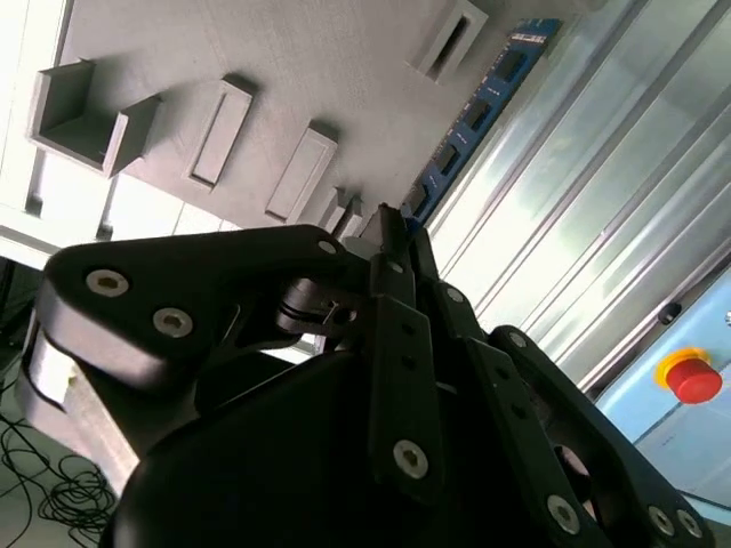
whats closer to the camera point column 218, row 416 or point column 187, row 180 point column 218, row 416
Is point column 456, row 34 nearer the camera than point column 400, row 137, or is it the reverse? point column 456, row 34
Next, the distance between point column 456, row 34 and point column 400, row 137. I need it in centimeters. 5.8 centimeters
Let me know the depth of point column 79, row 23. I need it in centimeters. 21.0 centimeters
Quick one: depth of point column 564, row 452, in centimeters? 10.1 centimeters
